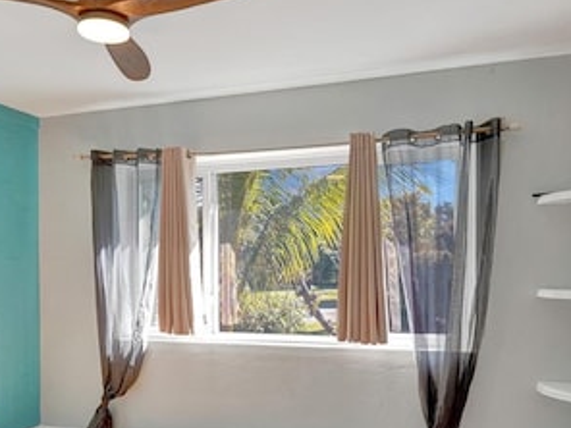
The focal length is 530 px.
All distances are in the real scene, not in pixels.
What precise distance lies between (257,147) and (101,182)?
3.80 feet

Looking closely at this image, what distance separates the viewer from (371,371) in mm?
3192

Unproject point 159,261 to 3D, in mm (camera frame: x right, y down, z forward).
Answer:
(-865, 335, 3573)

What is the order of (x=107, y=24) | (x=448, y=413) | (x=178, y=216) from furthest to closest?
(x=178, y=216) > (x=448, y=413) > (x=107, y=24)

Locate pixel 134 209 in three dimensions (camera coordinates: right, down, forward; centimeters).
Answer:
(-106, -2, 368)

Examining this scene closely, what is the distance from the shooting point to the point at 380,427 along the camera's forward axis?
3139 mm

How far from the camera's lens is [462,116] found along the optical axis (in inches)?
124

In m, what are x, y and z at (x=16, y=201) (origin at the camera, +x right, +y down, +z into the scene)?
(-1.96, -0.08, 3.85)

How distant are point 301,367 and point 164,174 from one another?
158 centimetres

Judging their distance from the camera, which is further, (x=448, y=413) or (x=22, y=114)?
(x=22, y=114)

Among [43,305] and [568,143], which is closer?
[568,143]

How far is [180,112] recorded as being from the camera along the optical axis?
374 cm

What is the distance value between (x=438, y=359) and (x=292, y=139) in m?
1.64

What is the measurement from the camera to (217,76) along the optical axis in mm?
3330

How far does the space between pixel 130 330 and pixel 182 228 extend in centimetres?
82

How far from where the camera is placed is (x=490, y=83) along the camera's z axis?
10.2 ft

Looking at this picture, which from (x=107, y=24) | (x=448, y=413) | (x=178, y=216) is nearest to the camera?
(x=107, y=24)

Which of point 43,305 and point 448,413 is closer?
point 448,413

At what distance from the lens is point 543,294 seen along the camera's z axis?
2.62 meters

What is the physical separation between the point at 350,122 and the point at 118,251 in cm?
181

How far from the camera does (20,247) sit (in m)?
3.85

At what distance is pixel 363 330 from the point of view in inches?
123

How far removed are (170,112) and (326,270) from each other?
5.14ft
